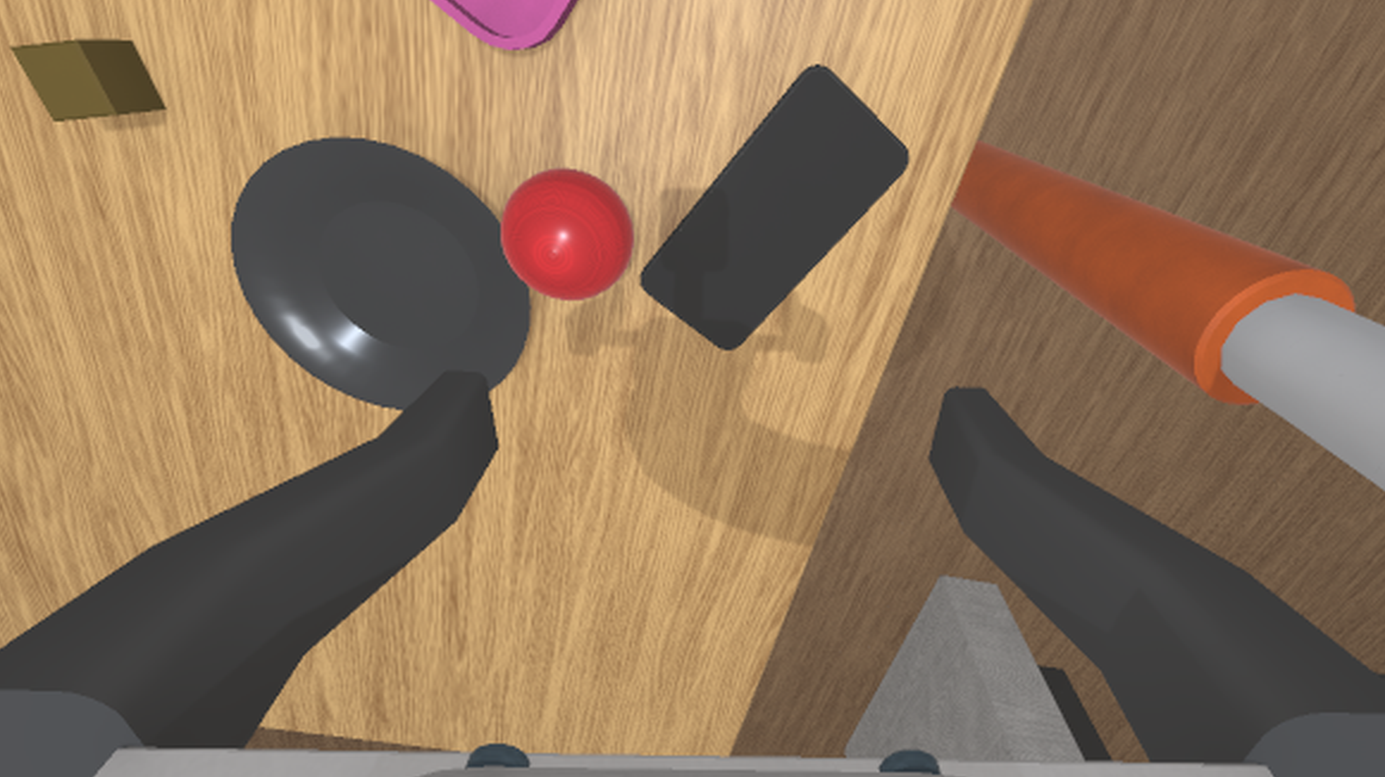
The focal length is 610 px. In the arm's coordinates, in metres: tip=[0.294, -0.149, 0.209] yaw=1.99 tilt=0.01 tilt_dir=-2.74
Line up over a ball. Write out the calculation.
Ball: pixel (566, 234)
Spot straight below the gripper: (724, 178)
Offset right in the picture ≈ -0.073 m
Offset up in the picture ≈ -0.018 m
Picture right, in the arm's axes = (cos(yaw), sin(yaw)) = (cos(1.99), sin(1.99)) = (-0.407, 0.913)
Picture up, in the arm's axes = (-sin(yaw), cos(yaw)) = (-0.913, -0.407)
Move = offset right · picture right + offset up · picture up = -0.073 · (-0.407, 0.913) + (-0.018) · (-0.913, -0.407) = (0.046, -0.059) m
Target = tip + move = (0.294, -0.149) + (0.046, -0.059) = (0.340, -0.208) m
Distance to move = √(0.046² + (-0.059)²) = 0.075 m
Lined up already (within 0.02 m)? 0.075 ≥ 0.02, so no
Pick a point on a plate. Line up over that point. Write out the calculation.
Plate: pixel (377, 270)
Spot straight below the gripper: (724, 178)
Offset right in the picture ≈ -0.199 m
Offset up in the picture ≈ -0.061 m
Picture right, in the arm's axes = (cos(yaw), sin(yaw)) = (cos(1.99), sin(1.99)) = (-0.407, 0.913)
Picture up, in the arm's axes = (-sin(yaw), cos(yaw)) = (-0.913, -0.407)
Move = offset right · picture right + offset up · picture up = -0.199 · (-0.407, 0.913) + (-0.061) · (-0.913, -0.407) = (0.137, -0.157) m
Target = tip + move = (0.294, -0.149) + (0.137, -0.157) = (0.431, -0.306) m
Distance to move = √(0.137² + (-0.157)²) = 0.208 m
Lined up already (within 0.02 m)? 0.208 ≥ 0.02, so no
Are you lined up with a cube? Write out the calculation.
Cube: pixel (89, 79)
Spot straight below the gripper: (724, 178)
Offset right in the picture ≈ -0.294 m
Offset up in the picture ≈ 0.035 m
Picture right, in the arm's axes = (cos(yaw), sin(yaw)) = (cos(1.99), sin(1.99)) = (-0.407, 0.913)
Picture up, in the arm's axes = (-sin(yaw), cos(yaw)) = (-0.913, -0.407)
Move = offset right · picture right + offset up · picture up = -0.294 · (-0.407, 0.913) + 0.035 · (-0.913, -0.407) = (0.088, -0.283) m
Target = tip + move = (0.294, -0.149) + (0.088, -0.283) = (0.382, -0.432) m
Distance to move = √(0.088² + (-0.283)²) = 0.296 m
Lined up (within 0.02 m)? 0.296 ≥ 0.02, so no
